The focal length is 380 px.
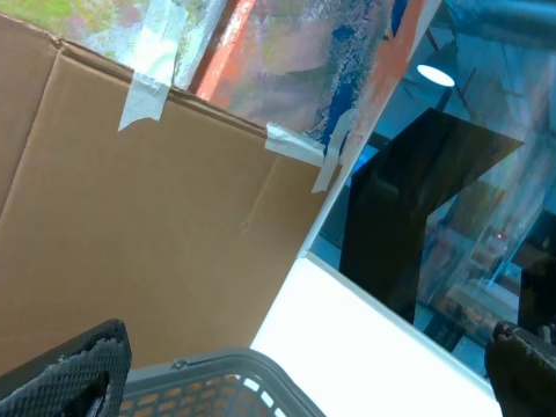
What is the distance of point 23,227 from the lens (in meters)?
0.456

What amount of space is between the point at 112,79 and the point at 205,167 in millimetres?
189

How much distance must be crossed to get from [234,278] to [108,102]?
437 millimetres

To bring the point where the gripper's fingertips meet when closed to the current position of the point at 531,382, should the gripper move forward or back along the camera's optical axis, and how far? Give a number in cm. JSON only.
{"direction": "back", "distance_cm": 2.1}

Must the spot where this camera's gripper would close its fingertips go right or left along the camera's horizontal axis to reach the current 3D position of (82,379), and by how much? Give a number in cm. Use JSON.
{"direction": "left", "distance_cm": 4.8}

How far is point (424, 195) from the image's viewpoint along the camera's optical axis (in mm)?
781

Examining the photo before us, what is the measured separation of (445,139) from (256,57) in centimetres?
44.1

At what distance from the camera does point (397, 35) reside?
0.771 metres

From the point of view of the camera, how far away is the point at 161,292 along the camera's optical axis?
0.657 meters

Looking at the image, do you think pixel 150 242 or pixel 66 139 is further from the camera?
pixel 150 242

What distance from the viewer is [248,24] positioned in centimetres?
53.5

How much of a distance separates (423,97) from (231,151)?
46.8cm

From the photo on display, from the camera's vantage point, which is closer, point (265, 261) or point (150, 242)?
point (150, 242)

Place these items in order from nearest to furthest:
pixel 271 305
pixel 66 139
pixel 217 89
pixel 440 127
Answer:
pixel 66 139, pixel 217 89, pixel 440 127, pixel 271 305

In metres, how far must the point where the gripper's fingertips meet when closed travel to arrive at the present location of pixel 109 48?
0.443

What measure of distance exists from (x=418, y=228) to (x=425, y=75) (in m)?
0.340

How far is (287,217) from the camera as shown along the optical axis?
2.643 feet

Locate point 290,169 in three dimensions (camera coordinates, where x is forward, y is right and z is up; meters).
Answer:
(0.737, 0.025, 0.076)

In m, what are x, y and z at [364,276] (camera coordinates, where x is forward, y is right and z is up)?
(0.846, 0.198, -0.155)

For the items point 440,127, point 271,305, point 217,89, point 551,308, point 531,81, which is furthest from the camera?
point 271,305

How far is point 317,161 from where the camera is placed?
0.784 metres

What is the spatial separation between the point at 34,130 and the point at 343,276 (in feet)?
2.184

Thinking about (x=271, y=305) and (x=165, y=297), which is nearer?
(x=165, y=297)

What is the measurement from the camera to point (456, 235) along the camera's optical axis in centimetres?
73.1

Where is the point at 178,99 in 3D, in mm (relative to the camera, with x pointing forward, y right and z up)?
(509, -130, 145)

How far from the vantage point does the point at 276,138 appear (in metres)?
0.666

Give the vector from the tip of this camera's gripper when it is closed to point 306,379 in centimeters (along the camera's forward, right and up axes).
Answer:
(78.3, 6.1, -36.8)
